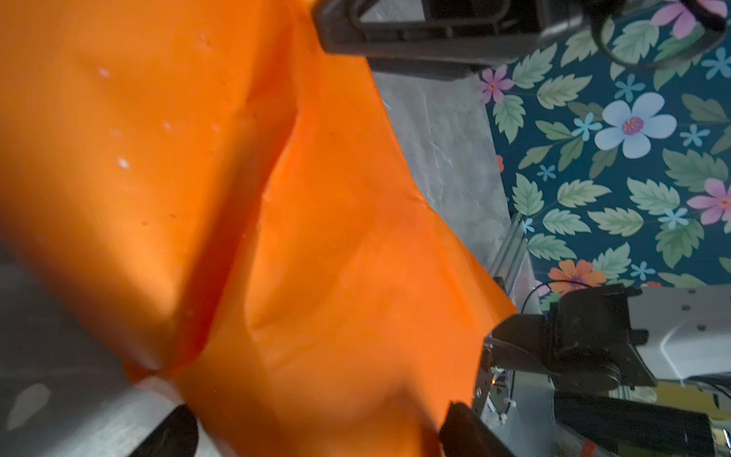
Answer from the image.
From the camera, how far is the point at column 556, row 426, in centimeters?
68.0 cm.
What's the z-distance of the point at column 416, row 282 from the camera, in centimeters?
12.7 cm.
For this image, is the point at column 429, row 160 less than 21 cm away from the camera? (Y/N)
N.
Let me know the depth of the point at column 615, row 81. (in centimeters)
55.7 cm.
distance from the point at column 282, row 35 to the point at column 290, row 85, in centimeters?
1.7 cm.
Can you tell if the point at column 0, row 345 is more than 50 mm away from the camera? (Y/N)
Y.
